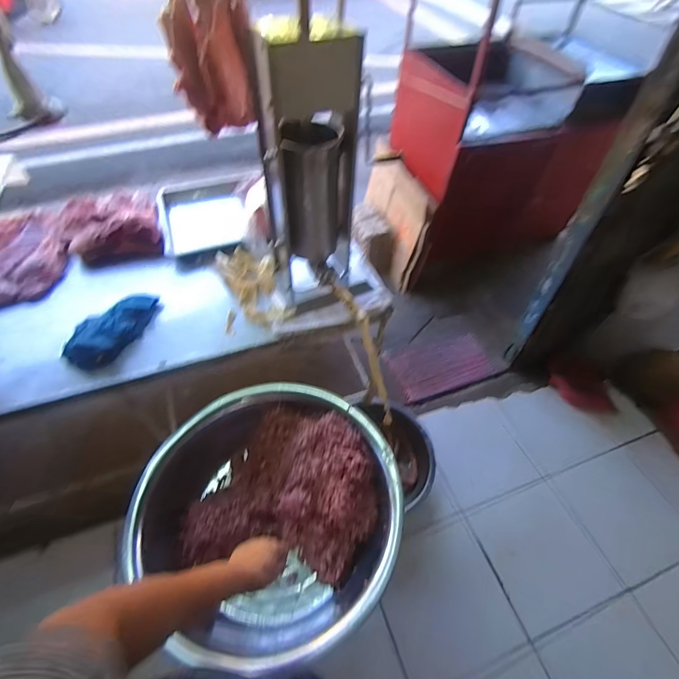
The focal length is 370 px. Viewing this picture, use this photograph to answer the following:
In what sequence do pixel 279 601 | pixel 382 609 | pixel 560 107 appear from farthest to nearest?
pixel 560 107 > pixel 382 609 > pixel 279 601

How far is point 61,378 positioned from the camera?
927 mm

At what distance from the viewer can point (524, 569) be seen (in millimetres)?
1247

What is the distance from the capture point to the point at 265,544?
60.6 centimetres

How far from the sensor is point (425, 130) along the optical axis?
171.2 cm

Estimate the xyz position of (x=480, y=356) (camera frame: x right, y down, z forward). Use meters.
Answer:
(0.696, 0.083, 1.816)

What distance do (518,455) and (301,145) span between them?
1396 millimetres

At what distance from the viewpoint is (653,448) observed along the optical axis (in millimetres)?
1481

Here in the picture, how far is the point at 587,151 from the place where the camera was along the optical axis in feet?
5.06

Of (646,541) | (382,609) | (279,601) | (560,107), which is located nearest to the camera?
(279,601)

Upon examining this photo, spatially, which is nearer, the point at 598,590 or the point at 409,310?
the point at 598,590

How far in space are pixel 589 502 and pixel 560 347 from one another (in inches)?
24.12

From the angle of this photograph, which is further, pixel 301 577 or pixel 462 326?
pixel 462 326

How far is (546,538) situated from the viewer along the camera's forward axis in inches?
51.93

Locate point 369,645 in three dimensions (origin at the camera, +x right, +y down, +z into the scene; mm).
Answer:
(89, 906, 1087)

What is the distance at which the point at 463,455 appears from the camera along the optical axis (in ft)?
4.87

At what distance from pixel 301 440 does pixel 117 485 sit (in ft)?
2.65

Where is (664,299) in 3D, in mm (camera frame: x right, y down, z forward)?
(1207, -147, 1365)

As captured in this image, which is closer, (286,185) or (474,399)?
(286,185)

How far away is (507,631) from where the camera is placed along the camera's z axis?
1153 mm

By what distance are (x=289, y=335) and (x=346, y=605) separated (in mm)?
621

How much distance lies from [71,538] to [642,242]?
2.07 m

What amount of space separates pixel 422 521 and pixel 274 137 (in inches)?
48.25
